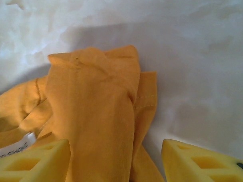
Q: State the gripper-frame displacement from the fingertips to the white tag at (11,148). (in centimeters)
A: left 8.2 cm, then down 2.4 cm, then forward 2.1 cm
